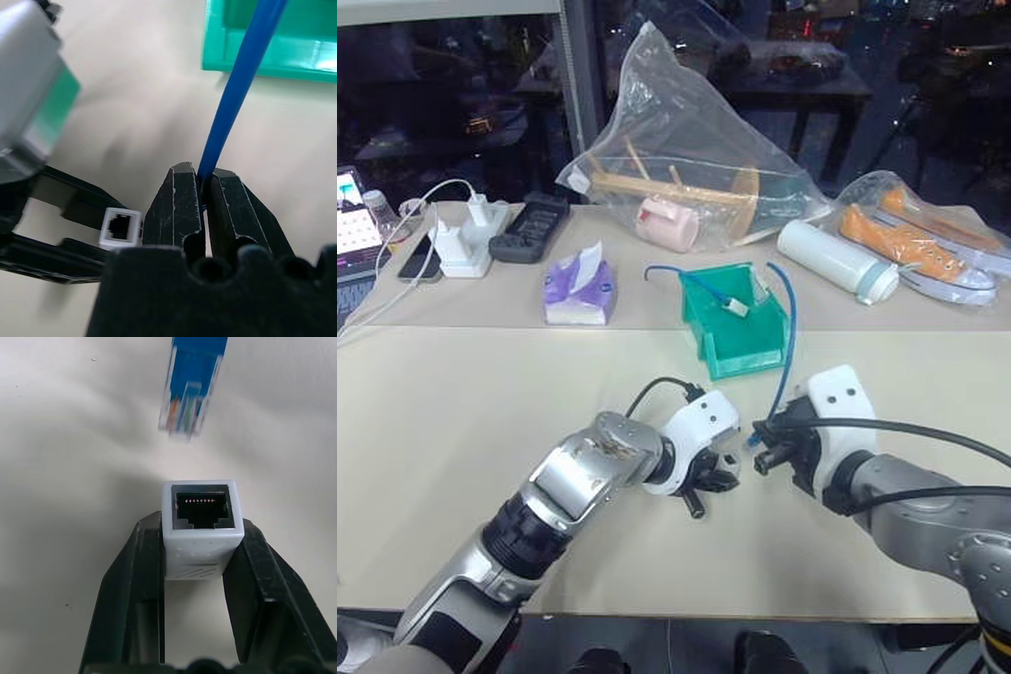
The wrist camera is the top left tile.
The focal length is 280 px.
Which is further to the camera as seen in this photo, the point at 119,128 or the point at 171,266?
the point at 119,128

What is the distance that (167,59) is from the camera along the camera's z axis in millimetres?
245

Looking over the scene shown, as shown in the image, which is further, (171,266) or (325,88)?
(325,88)

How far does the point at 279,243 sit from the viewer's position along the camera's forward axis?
0.07m

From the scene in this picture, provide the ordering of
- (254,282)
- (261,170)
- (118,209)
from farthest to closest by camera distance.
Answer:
(261,170) > (118,209) > (254,282)

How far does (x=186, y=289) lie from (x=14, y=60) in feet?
0.20

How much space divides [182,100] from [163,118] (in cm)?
2.3

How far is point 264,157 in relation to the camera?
0.18m

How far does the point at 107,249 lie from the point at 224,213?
0.08 metres

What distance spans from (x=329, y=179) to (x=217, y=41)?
0.373 ft

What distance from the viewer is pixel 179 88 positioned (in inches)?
8.94

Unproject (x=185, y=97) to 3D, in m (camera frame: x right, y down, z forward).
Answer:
(0.013, -0.057, 0.221)

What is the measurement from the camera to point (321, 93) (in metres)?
0.20

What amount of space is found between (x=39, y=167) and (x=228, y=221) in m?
0.05

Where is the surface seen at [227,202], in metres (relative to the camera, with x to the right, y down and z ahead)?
(0.016, 0.010, 0.077)

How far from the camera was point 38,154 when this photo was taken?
0.213 feet

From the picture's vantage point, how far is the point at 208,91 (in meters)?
0.22

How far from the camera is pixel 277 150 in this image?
18.6 cm

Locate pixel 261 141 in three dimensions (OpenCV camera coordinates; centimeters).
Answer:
(6.5, -1.9, 19.1)

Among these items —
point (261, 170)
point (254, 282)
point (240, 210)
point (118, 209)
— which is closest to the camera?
point (254, 282)

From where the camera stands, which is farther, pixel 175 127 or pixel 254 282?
pixel 175 127

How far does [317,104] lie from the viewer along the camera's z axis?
0.649ft

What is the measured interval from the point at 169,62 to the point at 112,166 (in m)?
0.11
